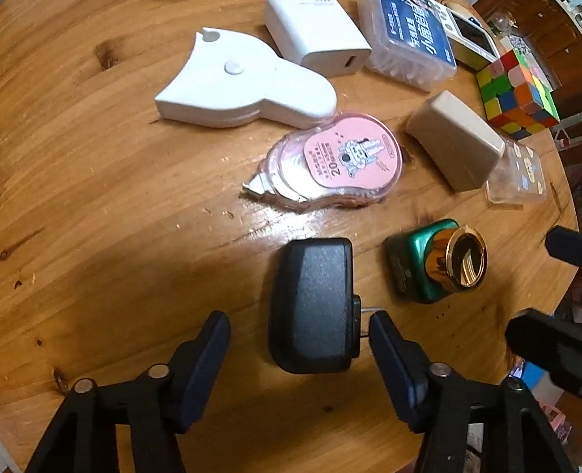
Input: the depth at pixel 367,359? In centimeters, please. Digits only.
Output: 13.1
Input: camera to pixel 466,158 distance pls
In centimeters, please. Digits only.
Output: 12.6
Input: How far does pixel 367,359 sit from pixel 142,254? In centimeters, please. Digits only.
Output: 12.4
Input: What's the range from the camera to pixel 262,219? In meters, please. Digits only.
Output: 0.126
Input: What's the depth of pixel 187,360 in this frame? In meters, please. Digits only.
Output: 0.078
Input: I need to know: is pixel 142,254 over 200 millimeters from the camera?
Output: nope
